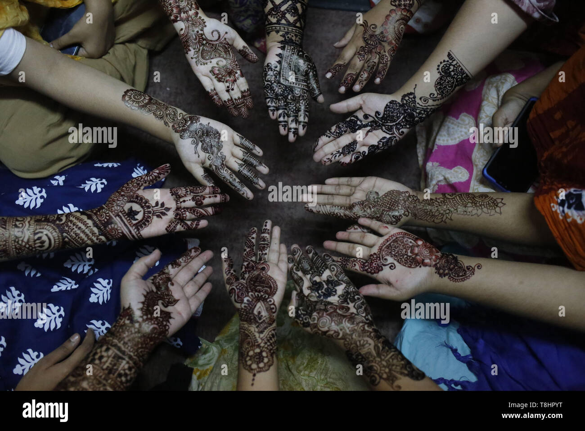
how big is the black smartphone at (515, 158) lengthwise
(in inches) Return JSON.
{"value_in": 5.7}

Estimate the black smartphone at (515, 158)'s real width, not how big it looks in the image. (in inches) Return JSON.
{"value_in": 2.6}

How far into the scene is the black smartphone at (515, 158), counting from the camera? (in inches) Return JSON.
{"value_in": 29.2}

